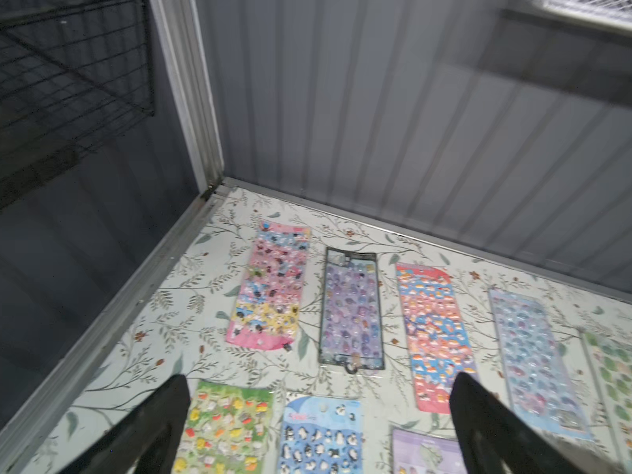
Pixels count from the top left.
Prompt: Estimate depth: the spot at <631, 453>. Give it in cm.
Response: In camera coordinates, the spot at <631, 453> has a depth of 33.4 cm.

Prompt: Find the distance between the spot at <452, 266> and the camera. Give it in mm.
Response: The depth of the spot at <452, 266> is 490 mm.

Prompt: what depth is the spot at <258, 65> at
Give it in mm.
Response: Along the camera's viewing axis, the spot at <258, 65> is 436 mm out.

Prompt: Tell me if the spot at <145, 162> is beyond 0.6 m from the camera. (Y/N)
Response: N

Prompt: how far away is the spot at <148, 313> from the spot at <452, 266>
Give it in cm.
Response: In the real scene, the spot at <452, 266> and the spot at <148, 313> are separated by 50.6 cm, point to point.

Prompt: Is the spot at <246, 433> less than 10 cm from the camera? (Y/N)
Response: N

